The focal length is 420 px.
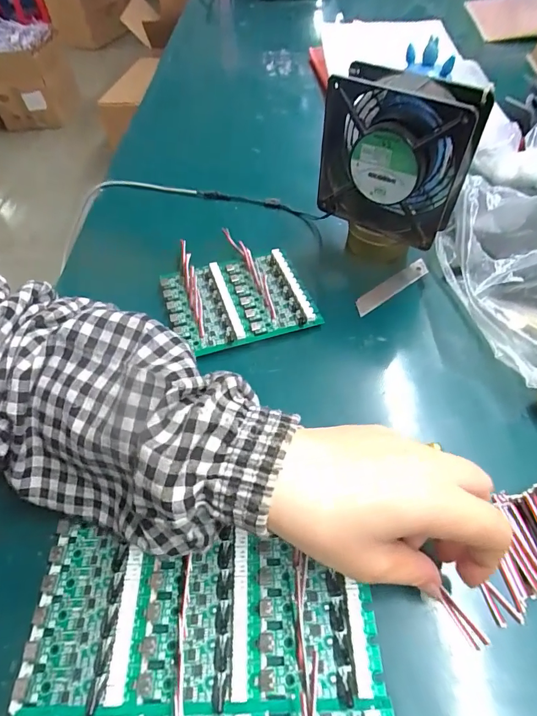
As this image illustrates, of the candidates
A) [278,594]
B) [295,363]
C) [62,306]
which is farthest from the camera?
[295,363]

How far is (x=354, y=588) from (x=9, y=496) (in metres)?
0.226

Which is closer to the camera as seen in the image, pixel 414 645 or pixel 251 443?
pixel 251 443

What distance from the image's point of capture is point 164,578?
24.7 centimetres

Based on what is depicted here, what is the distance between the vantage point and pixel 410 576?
0.211m

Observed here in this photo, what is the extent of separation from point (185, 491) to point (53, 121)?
98.63 inches

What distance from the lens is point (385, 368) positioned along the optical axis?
1.128 ft

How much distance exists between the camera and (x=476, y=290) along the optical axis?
0.328 meters

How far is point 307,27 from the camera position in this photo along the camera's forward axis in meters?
1.009

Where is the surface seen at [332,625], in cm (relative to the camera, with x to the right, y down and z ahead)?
(3.5, 14.8, 23.1)

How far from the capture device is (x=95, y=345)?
0.238m

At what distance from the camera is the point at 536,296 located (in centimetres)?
33.0

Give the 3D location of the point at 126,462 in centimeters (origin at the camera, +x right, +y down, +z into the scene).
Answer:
(-7.4, 5.4, 21.8)

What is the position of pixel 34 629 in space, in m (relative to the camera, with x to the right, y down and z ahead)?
(-0.130, 0.151, 0.233)

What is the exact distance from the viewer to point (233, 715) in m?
0.208

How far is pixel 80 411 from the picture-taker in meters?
0.229

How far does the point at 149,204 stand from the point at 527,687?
0.537 metres

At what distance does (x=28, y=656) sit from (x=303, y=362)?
254 mm

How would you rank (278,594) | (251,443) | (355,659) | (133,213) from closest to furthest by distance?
(251,443)
(355,659)
(278,594)
(133,213)

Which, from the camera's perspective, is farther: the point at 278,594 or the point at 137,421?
the point at 278,594

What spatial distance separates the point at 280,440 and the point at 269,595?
10.8cm

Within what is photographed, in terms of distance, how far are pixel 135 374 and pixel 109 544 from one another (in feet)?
0.388

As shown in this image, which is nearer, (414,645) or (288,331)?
(414,645)
